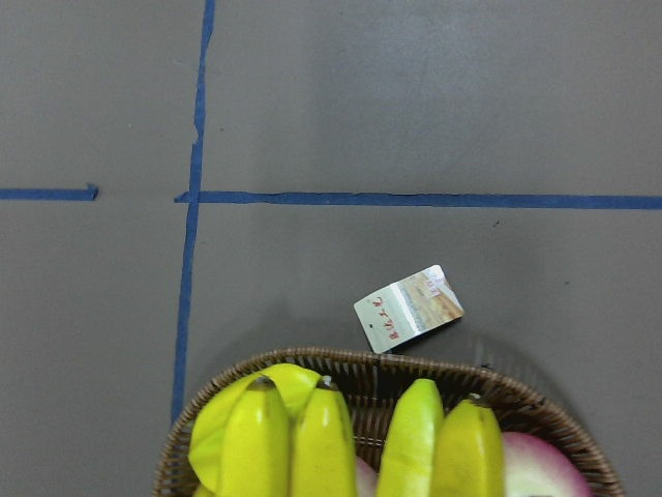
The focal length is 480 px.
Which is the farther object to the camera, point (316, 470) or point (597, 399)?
point (597, 399)

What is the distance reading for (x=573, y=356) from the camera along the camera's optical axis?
1.120 ft

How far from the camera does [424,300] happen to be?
35.3 cm

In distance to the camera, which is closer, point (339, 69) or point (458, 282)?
point (458, 282)

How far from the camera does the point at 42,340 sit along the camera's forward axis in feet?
1.324

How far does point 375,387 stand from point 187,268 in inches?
7.00

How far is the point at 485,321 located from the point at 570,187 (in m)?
0.117

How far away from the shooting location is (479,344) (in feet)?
1.151

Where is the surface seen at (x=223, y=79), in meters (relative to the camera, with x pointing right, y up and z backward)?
(-0.091, 0.142, -0.404)

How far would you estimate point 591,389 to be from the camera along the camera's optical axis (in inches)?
13.28

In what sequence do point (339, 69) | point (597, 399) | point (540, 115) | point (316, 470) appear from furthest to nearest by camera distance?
point (339, 69)
point (540, 115)
point (597, 399)
point (316, 470)

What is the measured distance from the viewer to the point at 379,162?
37.7 cm

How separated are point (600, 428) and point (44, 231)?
466mm

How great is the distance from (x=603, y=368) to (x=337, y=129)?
0.866 feet

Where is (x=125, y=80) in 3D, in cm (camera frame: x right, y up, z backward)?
(-18.1, 14.6, -41.8)

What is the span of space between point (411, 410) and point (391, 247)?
0.125 m

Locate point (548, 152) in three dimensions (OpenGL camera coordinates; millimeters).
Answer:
(162, 71, -358)

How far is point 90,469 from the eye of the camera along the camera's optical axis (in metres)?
0.385

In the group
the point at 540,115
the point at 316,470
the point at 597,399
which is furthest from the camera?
the point at 540,115

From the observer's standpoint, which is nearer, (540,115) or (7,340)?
(540,115)

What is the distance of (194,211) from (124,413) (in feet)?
0.567

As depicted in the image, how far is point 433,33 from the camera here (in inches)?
15.01

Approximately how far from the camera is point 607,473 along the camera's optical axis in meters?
0.291
